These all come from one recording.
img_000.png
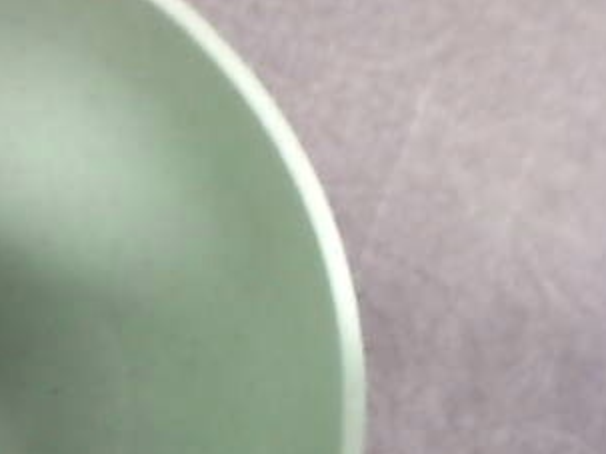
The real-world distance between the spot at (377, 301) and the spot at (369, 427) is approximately 3.5 centimeters.
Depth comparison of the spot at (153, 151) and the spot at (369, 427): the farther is the spot at (369, 427).
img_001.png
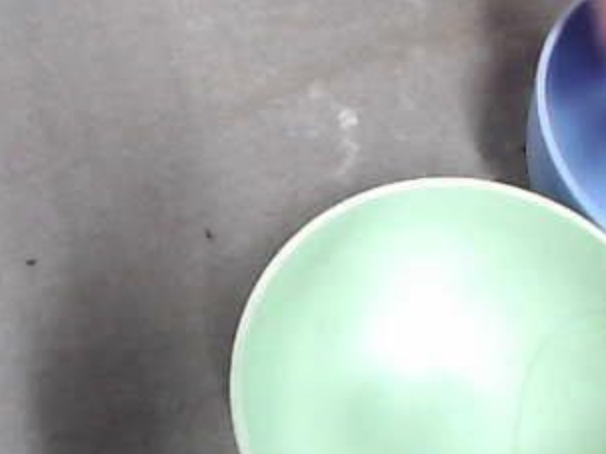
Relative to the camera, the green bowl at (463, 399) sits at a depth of 35.4 centimeters.
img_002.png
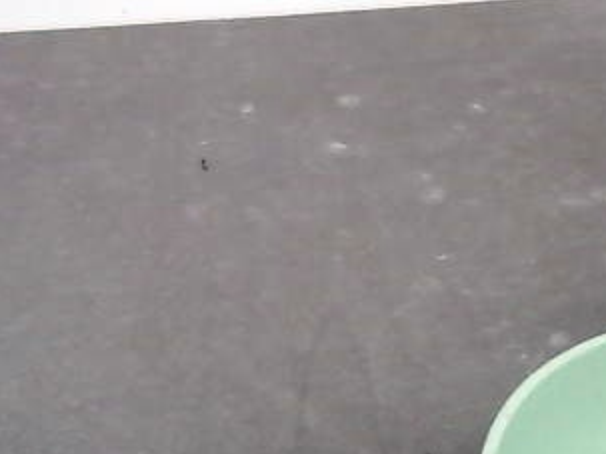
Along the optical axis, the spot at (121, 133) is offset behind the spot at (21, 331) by 19.7 centimeters.
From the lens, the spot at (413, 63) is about 68.1 centimeters away.
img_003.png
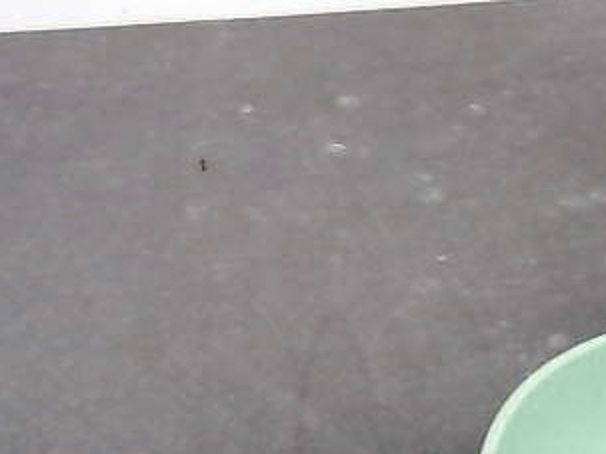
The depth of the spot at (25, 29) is 78.7 centimeters.
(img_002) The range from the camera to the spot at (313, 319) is 38.8 centimeters.
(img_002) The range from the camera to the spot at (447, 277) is 41.5 centimeters.
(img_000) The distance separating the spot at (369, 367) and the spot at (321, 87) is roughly 7.9 centimeters.
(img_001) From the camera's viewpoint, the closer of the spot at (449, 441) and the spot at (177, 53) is the spot at (449, 441).
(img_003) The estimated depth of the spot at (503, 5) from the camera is 80.1 centimeters.
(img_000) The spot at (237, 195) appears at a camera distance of 16.9 centimeters.
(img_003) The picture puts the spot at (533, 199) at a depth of 48.0 centimeters.
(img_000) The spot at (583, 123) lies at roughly 26.4 centimeters from the camera.
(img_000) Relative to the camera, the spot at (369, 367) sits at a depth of 24.8 centimeters.
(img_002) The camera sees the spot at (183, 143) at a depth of 56.4 centimeters.
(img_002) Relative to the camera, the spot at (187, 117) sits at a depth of 60.1 centimeters.
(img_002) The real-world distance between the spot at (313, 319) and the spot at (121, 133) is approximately 25.0 centimeters.
